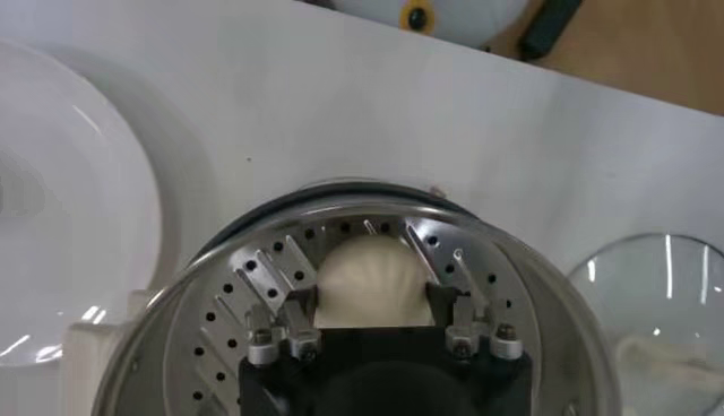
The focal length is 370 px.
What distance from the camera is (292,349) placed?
151 mm

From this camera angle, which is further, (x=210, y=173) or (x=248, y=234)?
(x=210, y=173)

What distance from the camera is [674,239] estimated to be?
441 millimetres

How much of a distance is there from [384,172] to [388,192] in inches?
8.02

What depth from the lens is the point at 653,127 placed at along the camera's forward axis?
0.412 meters

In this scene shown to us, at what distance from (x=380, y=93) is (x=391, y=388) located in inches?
12.36

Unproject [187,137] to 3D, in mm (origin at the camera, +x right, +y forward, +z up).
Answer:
(-178, 373, 78)

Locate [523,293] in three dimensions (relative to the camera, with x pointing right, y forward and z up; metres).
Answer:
(0.118, 0.277, -0.059)

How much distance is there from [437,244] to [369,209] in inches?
3.50

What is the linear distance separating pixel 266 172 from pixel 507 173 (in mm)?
260

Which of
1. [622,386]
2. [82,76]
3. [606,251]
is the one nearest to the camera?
[82,76]

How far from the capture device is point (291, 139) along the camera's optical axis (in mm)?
383

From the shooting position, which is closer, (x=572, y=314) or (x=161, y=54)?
(x=572, y=314)

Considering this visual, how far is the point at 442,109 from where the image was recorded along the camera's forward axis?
0.389m

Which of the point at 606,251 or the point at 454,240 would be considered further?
the point at 606,251

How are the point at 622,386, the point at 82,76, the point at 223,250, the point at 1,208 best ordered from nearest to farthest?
the point at 223,250 < the point at 82,76 < the point at 1,208 < the point at 622,386

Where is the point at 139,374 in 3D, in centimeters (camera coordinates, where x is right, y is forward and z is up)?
(-13.6, 22.3, -9.7)

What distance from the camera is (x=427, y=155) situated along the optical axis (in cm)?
39.8

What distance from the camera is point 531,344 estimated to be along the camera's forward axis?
0.939 feet

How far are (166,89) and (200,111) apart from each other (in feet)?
0.121

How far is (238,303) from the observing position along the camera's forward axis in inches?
10.14

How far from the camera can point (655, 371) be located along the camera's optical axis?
402 mm

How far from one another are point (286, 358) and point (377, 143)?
0.919 ft
